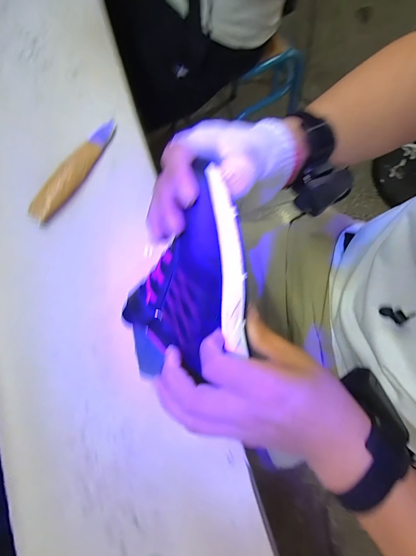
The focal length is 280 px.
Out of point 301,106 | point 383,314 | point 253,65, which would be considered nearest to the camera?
point 383,314

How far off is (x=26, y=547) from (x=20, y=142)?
1.546 feet

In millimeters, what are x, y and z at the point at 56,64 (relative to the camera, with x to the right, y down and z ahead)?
(-222, -312, 409)

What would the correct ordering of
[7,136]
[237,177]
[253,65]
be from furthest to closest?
[253,65], [7,136], [237,177]

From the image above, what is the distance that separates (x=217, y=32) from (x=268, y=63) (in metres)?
0.194

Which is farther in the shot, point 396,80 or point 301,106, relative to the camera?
point 301,106

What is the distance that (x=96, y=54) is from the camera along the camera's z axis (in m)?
0.409

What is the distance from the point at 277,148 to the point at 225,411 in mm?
229

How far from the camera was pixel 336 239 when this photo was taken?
438 millimetres

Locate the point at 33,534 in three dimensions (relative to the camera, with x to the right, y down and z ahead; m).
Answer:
(-0.178, 0.261, 0.285)

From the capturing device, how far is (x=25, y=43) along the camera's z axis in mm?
415

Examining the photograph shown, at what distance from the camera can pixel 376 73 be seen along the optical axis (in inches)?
11.46

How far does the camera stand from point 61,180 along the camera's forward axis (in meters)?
0.355

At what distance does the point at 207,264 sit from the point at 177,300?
0.143 feet

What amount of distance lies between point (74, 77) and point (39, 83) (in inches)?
1.93

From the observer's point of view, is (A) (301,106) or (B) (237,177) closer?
(B) (237,177)

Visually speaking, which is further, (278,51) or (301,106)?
(301,106)

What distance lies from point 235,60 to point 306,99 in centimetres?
75.9

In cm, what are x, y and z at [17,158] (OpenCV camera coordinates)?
(-25.7, -16.1, 37.6)

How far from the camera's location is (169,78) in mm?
668

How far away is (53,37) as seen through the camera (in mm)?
418

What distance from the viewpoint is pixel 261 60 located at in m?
0.695

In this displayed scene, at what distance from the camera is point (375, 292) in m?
0.311
